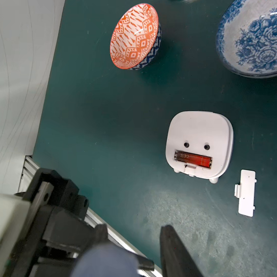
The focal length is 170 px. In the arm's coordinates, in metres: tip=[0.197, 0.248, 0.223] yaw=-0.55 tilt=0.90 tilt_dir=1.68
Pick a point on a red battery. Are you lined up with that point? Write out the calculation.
Red battery: pixel (193, 159)
Spot straight below the gripper: (214, 198)
Gap right in the image ≈ -0.018 m
Gap up in the image ≈ 0.054 m
Image right, in the arm's axes = (cos(yaw), sin(yaw)) = (cos(-0.55), sin(-0.55)) = (0.853, -0.523)
Image up, in the arm's axes = (-sin(yaw), cos(yaw)) = (0.523, 0.853)
Move = gap right × image right + gap up × image up = -0.018 × (0.853, -0.523) + 0.054 × (0.523, 0.853) = (0.013, 0.055) m
Target = tip + move = (0.197, 0.248) + (0.013, 0.055) = (0.210, 0.303) m
Distance to move = √(0.013² + 0.055²) = 0.057 m
Lined up (within 0.02 m)? 0.057 ≥ 0.02, so no
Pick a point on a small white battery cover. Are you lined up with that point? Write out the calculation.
Small white battery cover: pixel (246, 192)
Spot straight below the gripper: (214, 198)
Gap right in the image ≈ 0.041 m
Gap up in the image ≈ 0.010 m
Image right, in the arm's axes = (cos(yaw), sin(yaw)) = (cos(-0.55), sin(-0.55)) = (0.853, -0.523)
Image up, in the arm's axes = (-sin(yaw), cos(yaw)) = (0.523, 0.853)
Move = gap right × image right + gap up × image up = 0.041 × (0.853, -0.523) + 0.010 × (0.523, 0.853) = (0.040, -0.013) m
Target = tip + move = (0.197, 0.248) + (0.040, -0.013) = (0.237, 0.235) m
Distance to move = √(0.040² + (-0.013)²) = 0.042 m
Lined up (within 0.02 m)? 0.042 ≥ 0.02, so no
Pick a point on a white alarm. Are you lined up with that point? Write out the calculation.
White alarm: pixel (198, 131)
Spot straight below the gripper: (214, 198)
Gap right in the image ≈ -0.007 m
Gap up in the image ≈ 0.092 m
Image right, in the arm's axes = (cos(yaw), sin(yaw)) = (cos(-0.55), sin(-0.55)) = (0.853, -0.523)
Image up, in the arm's axes = (-sin(yaw), cos(yaw)) = (0.523, 0.853)
Move = gap right × image right + gap up × image up = -0.007 × (0.853, -0.523) + 0.092 × (0.523, 0.853) = (0.042, 0.082) m
Target = tip + move = (0.197, 0.248) + (0.042, 0.082) = (0.239, 0.330) m
Distance to move = √(0.042² + 0.082²) = 0.092 m
Lined up (within 0.02 m)? 0.092 ≥ 0.02, so no
